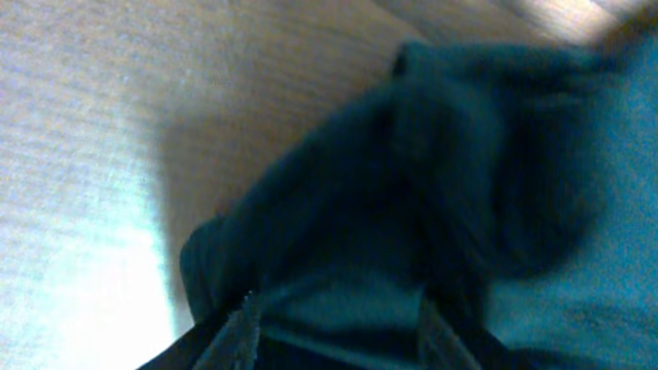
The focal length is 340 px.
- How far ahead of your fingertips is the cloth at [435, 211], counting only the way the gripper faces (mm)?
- About 18 millimetres.
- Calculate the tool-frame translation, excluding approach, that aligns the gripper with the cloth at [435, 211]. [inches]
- Right: 1.3 inches / up: 0.8 inches.
